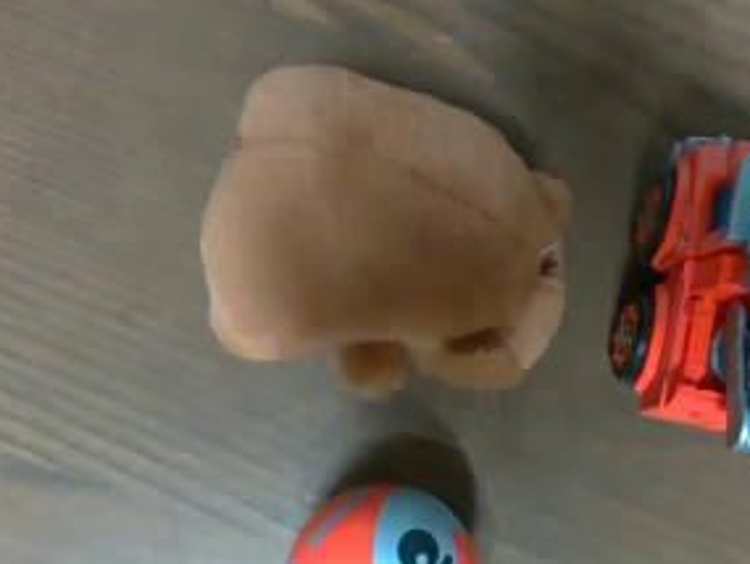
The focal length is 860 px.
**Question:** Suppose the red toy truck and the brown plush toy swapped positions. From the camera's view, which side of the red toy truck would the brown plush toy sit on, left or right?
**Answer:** Right

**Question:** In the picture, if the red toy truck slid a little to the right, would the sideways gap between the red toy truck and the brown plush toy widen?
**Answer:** Yes

